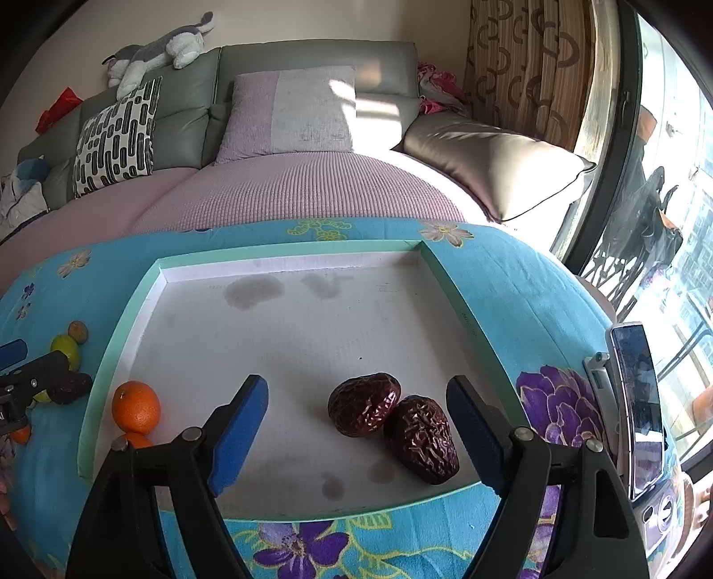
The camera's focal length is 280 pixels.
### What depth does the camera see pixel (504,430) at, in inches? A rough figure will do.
3

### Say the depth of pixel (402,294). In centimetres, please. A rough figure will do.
26

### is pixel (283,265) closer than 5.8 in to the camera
no

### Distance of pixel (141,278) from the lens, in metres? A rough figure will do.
0.26

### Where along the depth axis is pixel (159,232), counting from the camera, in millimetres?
366

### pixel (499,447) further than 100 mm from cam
no

